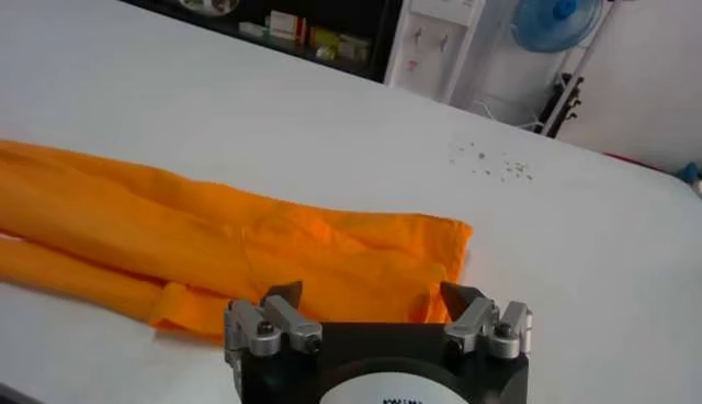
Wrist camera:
I'd like the distance from the camera to the surface at <239, 217>. Give it in mm. Tell me briefly.
=> Roughly 312 millimetres.
Find the distance between the surface at <14, 261> and the camera. Give it in mm. Tell me briefly.
=> About 241 millimetres from the camera.
Give me the depth of the surface at <370, 245>. Give it in mm. Tell me briefly.
=> The camera is 327 millimetres from the surface at <370, 245>.
Where along the depth axis is the surface at <286, 246>, counting from the camera? Give it in mm. Tell me briefly.
=> Roughly 304 millimetres.
which is deeper the surface at <34, 163> or the surface at <306, 36>
Tell me briefly.
=> The farther one is the surface at <306, 36>.
